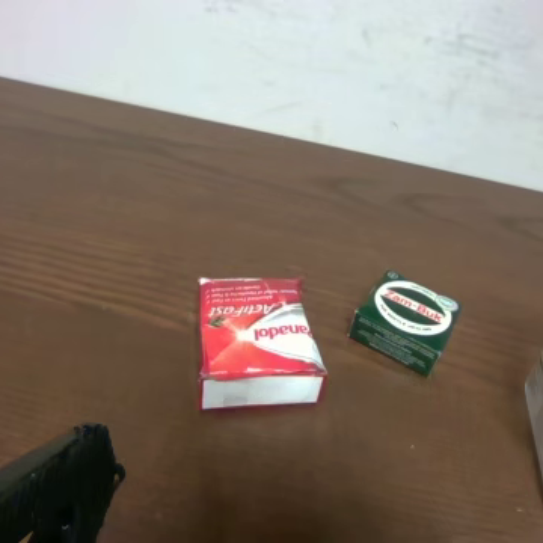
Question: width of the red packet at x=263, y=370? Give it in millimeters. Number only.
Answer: 63

